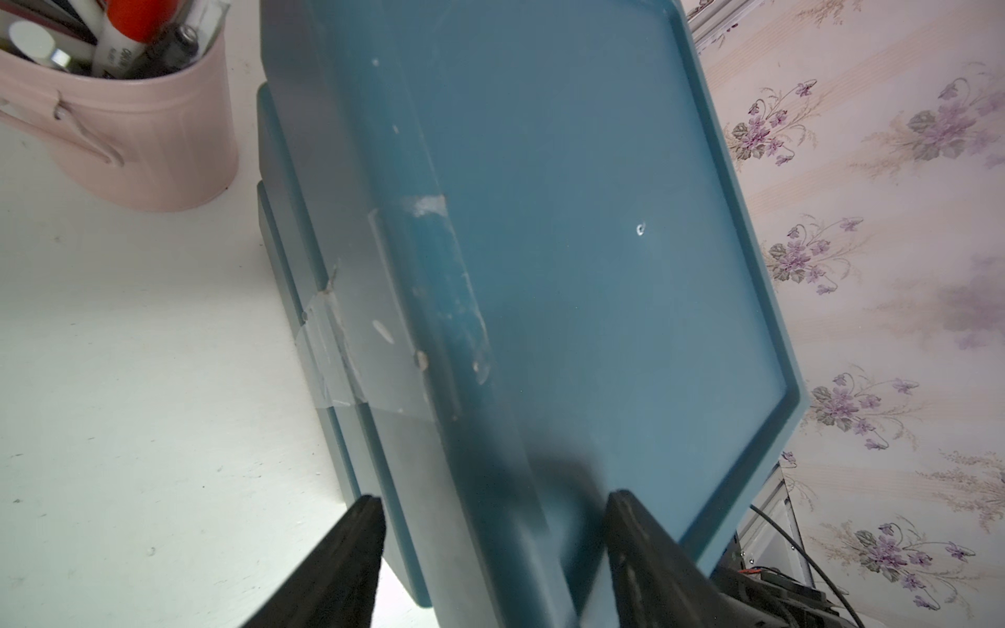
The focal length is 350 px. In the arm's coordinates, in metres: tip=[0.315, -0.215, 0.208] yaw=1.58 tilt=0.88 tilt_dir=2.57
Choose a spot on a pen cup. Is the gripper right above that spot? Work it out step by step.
Pen cup: at (141, 140)
Spot straight below the gripper: (496, 508)
Offset right in the image ~ -0.119 m
Offset up in the image ~ 0.141 m
Image right, in the arm's axes = (cos(yaw), sin(yaw)) = (cos(1.58), sin(1.58)) = (-0.009, 1.000)
Image up, in the arm's axes = (-sin(yaw), cos(yaw)) = (-1.000, -0.009)
Move = offset right * image right + offset up * image up = -0.119 * (-0.009, 1.000) + 0.141 * (-1.000, -0.009) = (-0.140, -0.120) m
New position = tip + move = (0.315, -0.215) + (-0.140, -0.120) = (0.175, -0.335) m
Length of the move = sqrt((-0.140)**2 + (-0.120)**2) = 0.184 m
Lined up (within 0.02 m)? 0.184 >= 0.02, so no
